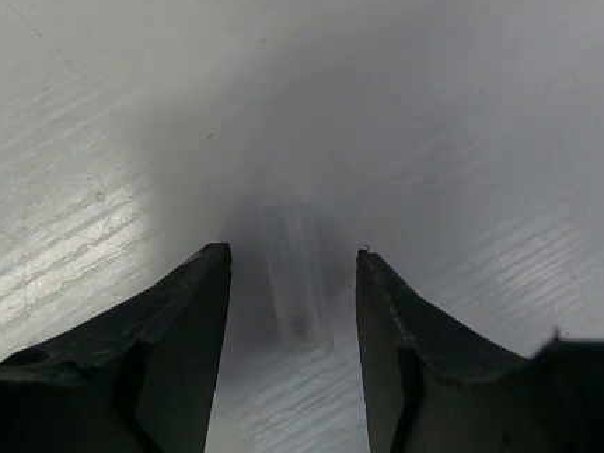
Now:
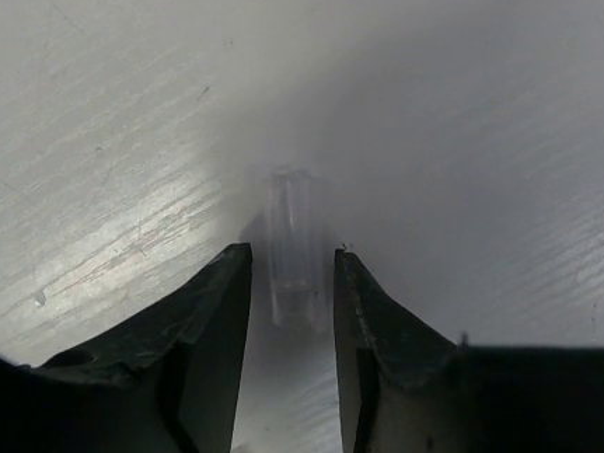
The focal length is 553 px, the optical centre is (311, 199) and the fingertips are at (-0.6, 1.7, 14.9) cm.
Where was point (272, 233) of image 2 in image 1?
[270, 257]
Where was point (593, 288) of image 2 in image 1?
[566, 318]
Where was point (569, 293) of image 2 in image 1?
[546, 323]
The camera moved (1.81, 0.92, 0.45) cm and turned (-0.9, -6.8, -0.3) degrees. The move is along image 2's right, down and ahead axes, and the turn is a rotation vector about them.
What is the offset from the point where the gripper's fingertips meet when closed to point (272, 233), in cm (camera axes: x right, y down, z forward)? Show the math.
In image 1: (270, 257)
Lens distortion: small
With the camera's turn undone = (270, 257) rotated by (0.9, 6.8, 0.3) degrees = (335, 248)
Parallax in x = 335 - 272 = 63 px
Pixels from centre = 335 - 311 = 24 px
Depth = (focal length * move right - pixels from centre * move ahead) / parallax = (553 * 1.81 - 24 * 0.45) / 63 = (1000.93 - 10.8) / 63 = 990.13 / 63 = 15.7 cm
Right of the camera = (x - centre x) * depth / focal length = (272 - 311) * 15.7 / 553 = -1.1 cm
Down from the camera = (y - centre y) * depth / focal length = (233 - 199) * 15.7 / 553 = 1.0 cm
From the fingertips = (right, down, depth) - fingertips = (-1.1, 1.0, 15.7) - (-0.6, 1.7, 14.9) = (-0.5, -0.7, 0.8) cm
Between the fingers? maybe
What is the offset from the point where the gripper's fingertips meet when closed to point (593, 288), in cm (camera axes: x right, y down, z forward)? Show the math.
In image 1: (566, 318)
Lens distortion: small
With the camera's turn undone = (566, 318) rotated by (0.9, 6.8, 0.3) degrees = (649, 318)
Parallax in x = 649 - 593 = 56 px
Pixels from centre = 649 - 311 = 338 px
Depth = (focal length * move right - pixels from centre * move ahead) / parallax = (553 * 1.81 - 338 * 0.45) / 56 = (1000.93 - 152.1) / 56 = 848.83 / 56 = 15.2 cm
Right of the camera = (x - centre x) * depth / focal length = (593 - 311) * 15.2 / 553 = 7.8 cm
Down from the camera = (y - centre y) * depth / focal length = (288 - 199) * 15.2 / 553 = 2.4 cm
From the fingertips = (right, down, depth) - fingertips = (7.8, 2.4, 15.2) - (-0.6, 1.7, 14.9) = (8.4, 0.7, 0.3) cm
Between the fingers? no
